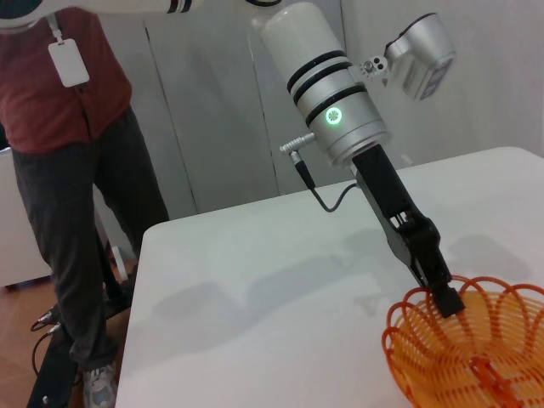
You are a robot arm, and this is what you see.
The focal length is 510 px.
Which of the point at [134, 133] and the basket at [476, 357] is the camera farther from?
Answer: The point at [134, 133] is deeper.
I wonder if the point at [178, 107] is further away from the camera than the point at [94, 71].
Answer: yes
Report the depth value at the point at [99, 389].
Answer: Around 151 cm.
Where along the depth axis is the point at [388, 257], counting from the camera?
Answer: Around 56 cm.
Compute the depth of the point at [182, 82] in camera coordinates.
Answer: Close to 203 cm.
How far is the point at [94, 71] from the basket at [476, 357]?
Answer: Around 108 cm.
